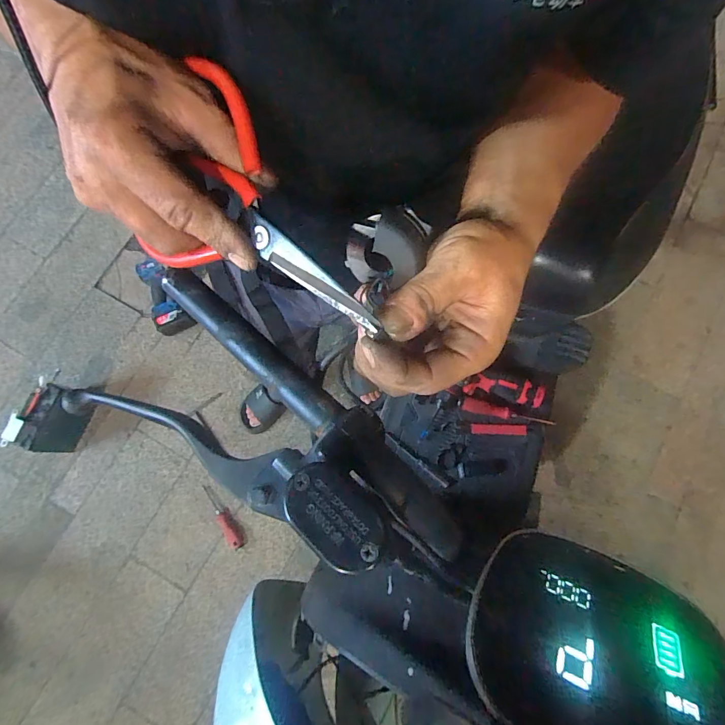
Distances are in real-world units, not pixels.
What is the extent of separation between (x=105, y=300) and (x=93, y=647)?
3.121 ft

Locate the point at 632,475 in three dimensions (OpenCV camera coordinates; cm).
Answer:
(77.3, 32.3, 117.0)

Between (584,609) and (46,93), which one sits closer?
(46,93)

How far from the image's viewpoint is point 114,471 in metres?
1.122

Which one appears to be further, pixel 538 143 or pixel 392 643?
pixel 392 643

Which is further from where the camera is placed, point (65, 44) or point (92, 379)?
point (92, 379)

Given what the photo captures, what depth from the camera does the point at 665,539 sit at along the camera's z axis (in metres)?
1.169

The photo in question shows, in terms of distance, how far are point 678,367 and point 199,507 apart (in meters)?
1.444

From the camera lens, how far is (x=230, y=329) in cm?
24.9

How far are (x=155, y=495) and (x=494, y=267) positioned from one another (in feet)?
3.886

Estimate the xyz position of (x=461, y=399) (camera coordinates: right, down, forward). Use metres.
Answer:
(0.209, 0.078, 0.860)

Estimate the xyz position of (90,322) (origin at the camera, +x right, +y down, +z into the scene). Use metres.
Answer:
(-0.835, -0.122, 1.257)

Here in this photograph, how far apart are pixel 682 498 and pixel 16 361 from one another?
1942 millimetres

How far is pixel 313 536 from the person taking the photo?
0.178 m

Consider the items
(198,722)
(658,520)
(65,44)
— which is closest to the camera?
(65,44)

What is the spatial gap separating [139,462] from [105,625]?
1.313 ft

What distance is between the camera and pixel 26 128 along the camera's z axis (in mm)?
1461

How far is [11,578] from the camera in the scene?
3.374 feet

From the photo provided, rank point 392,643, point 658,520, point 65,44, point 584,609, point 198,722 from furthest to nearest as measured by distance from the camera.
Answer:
point 658,520 > point 198,722 > point 392,643 > point 584,609 > point 65,44

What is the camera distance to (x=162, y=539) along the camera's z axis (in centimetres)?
109.5

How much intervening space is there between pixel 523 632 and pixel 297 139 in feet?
1.021

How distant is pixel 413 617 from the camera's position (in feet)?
1.079

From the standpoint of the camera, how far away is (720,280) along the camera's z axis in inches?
50.22
